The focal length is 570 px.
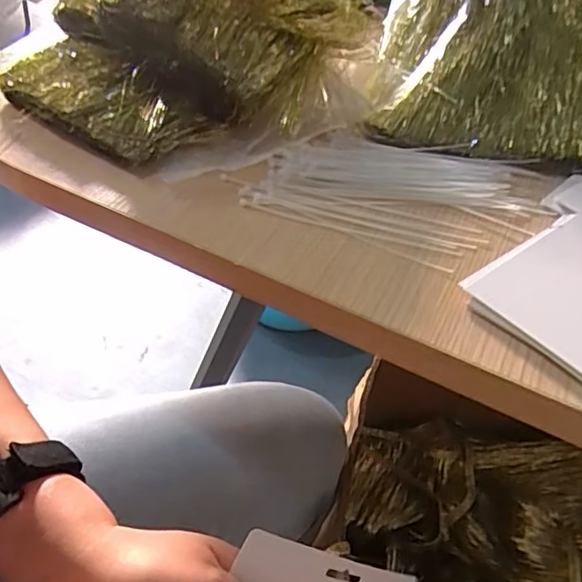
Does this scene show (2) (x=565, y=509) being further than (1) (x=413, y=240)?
Yes

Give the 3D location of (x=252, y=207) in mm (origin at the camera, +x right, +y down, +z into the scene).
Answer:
(-29, -55, 396)

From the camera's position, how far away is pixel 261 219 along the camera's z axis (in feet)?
1.274

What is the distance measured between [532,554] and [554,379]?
1.345 ft

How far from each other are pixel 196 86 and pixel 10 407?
261 millimetres

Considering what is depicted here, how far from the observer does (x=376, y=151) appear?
44.3 cm

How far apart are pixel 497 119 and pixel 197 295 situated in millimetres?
923

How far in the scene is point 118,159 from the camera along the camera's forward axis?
40.7 centimetres

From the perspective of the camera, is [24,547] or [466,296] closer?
[24,547]

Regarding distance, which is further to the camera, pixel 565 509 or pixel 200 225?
pixel 565 509

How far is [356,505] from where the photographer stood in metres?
0.719

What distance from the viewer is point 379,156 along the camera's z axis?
0.439 metres

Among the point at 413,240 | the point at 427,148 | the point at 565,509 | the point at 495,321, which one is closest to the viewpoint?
the point at 495,321

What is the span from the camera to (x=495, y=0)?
0.504m

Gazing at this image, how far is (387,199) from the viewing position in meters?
0.414

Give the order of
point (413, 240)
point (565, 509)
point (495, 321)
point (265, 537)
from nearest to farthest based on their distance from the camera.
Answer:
1. point (265, 537)
2. point (495, 321)
3. point (413, 240)
4. point (565, 509)

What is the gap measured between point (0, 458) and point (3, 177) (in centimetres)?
22.2

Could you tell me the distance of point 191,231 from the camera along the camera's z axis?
36.7cm

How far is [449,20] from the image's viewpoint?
1.586 ft

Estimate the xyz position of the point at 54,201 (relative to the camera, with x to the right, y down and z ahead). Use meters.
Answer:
(-0.171, -0.063, 0.398)

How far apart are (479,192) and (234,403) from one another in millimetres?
257

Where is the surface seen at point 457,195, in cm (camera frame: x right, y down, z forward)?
(11.0, -6.2, 42.3)

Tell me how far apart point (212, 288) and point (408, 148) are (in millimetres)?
867
